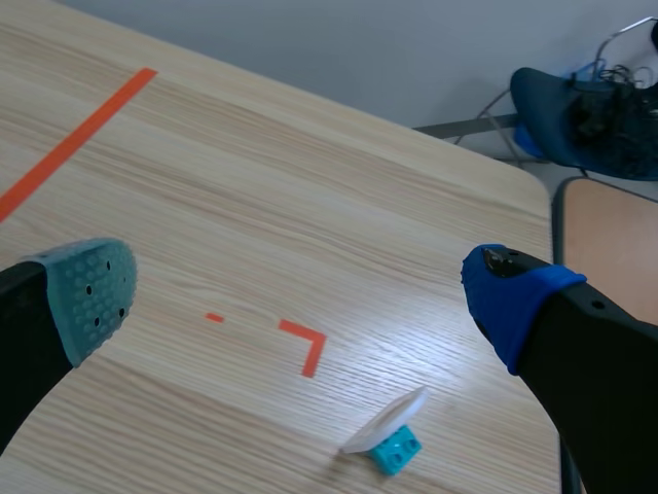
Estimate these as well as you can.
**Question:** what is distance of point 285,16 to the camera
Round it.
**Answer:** About 111cm.

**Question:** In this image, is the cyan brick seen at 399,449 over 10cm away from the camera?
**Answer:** Yes

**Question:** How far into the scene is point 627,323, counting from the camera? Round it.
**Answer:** Close to 7cm.

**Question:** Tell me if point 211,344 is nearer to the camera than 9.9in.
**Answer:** No

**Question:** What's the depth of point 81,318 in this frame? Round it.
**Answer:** About 9cm.

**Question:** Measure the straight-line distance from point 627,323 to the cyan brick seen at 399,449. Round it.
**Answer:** Looks like 27cm.

